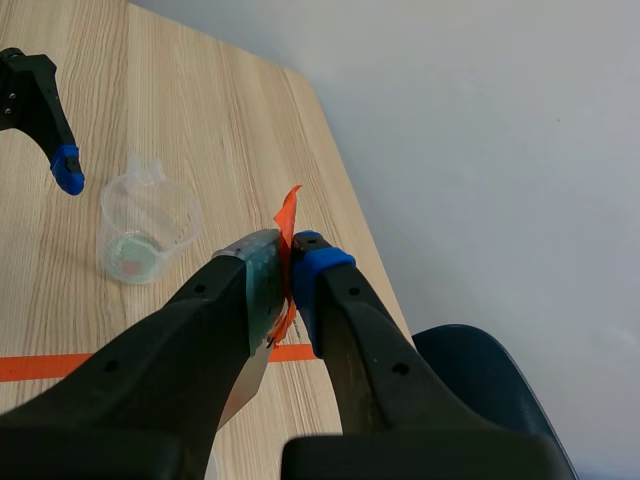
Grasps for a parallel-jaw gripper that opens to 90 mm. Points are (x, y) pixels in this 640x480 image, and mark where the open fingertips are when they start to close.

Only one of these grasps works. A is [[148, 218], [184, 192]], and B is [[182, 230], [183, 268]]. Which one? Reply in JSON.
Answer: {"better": "A", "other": "finger_hits_object"}

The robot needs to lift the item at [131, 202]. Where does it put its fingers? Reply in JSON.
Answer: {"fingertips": [[153, 240], [197, 277]]}

